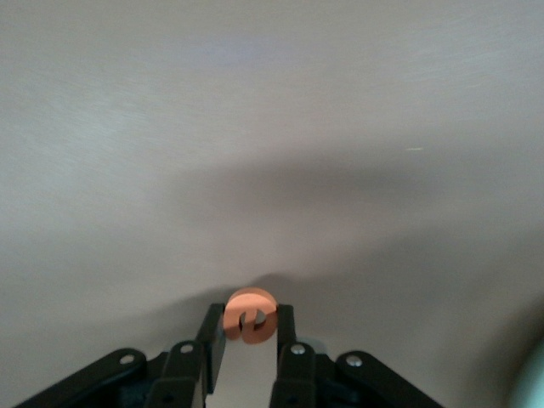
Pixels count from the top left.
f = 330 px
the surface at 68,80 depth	0.16 m
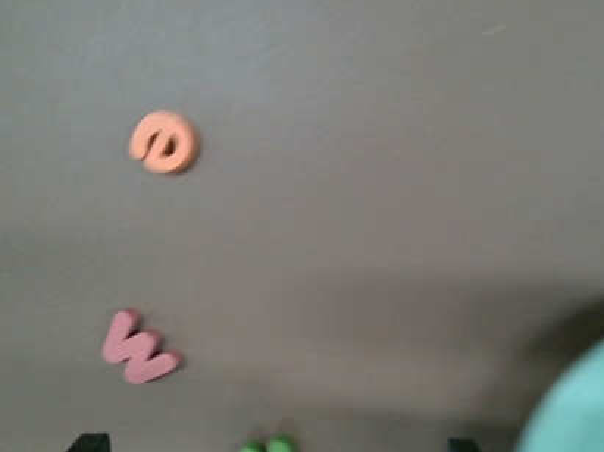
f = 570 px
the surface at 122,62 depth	0.26 m
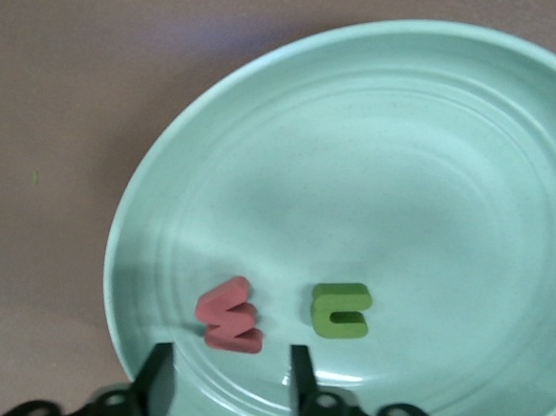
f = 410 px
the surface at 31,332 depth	0.18 m
